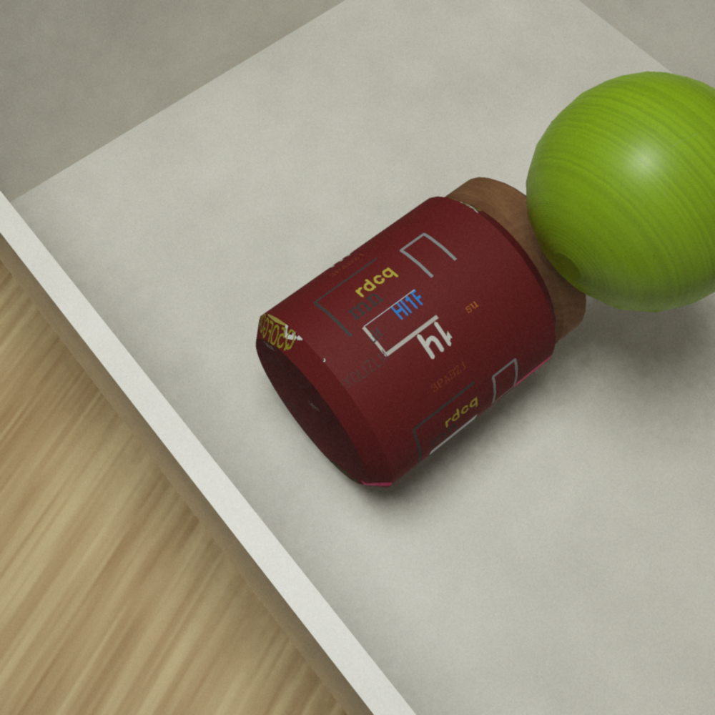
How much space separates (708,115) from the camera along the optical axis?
251 millimetres

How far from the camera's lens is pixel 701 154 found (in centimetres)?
24.7

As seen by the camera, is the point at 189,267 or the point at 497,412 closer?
the point at 497,412

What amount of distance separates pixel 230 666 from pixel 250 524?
0.12m

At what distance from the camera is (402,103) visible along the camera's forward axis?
423 mm

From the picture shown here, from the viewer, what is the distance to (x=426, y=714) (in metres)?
0.31

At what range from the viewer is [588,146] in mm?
257

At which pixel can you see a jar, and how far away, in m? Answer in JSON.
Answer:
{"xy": [417, 331], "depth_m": 0.291}

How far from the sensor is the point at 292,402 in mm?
331

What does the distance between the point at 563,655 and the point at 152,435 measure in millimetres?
164

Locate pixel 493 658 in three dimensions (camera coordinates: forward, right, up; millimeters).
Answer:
(316, 47, -103)

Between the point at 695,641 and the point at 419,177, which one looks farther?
the point at 419,177

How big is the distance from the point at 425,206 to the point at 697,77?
17.9cm

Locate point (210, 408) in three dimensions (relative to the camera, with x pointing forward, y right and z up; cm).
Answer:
(35.8, -5.7, -2.0)

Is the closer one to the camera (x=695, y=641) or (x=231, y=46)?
(x=695, y=641)

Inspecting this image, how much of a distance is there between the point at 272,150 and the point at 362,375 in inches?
6.52

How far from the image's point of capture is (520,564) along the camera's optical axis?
330mm

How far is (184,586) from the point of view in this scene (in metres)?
0.33
